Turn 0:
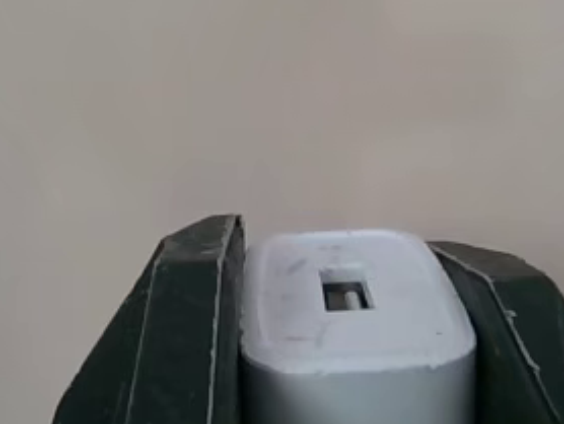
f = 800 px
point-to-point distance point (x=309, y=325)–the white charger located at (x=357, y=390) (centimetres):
0.9
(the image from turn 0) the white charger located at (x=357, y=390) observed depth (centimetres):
7.1
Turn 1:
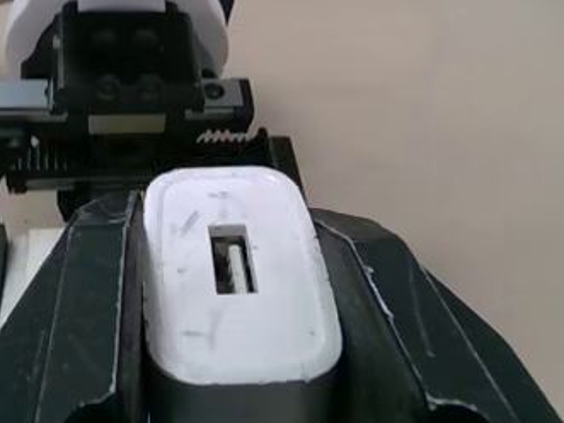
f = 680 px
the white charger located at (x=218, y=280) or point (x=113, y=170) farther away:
point (x=113, y=170)
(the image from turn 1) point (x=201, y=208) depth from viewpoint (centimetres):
8.8
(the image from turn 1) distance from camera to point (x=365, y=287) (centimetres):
7.4
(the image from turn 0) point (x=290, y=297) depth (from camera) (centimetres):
8.2
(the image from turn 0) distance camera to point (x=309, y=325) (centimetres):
7.7
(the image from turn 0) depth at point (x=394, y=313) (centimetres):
7.8
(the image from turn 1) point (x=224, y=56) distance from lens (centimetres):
20.0
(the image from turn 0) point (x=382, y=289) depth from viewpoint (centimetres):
8.2
